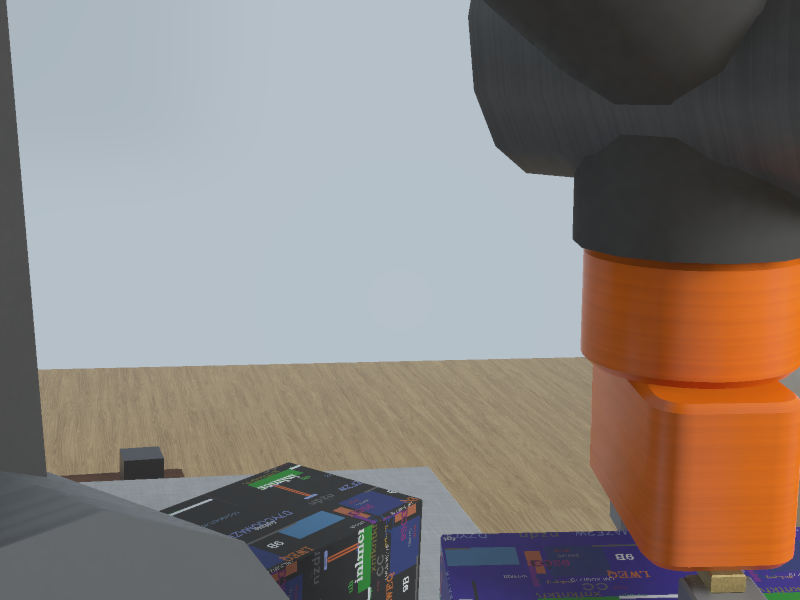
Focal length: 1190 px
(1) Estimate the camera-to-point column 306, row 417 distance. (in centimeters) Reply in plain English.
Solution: Around 427.8 cm.
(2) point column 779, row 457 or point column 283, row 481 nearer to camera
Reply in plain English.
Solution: That would be point column 779, row 457.
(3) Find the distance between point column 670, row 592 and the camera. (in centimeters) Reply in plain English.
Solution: About 40.3 cm.
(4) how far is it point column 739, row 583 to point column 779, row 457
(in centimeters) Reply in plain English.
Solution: Approximately 4.1 cm.
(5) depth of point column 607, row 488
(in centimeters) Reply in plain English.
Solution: Looks like 42.1 cm.
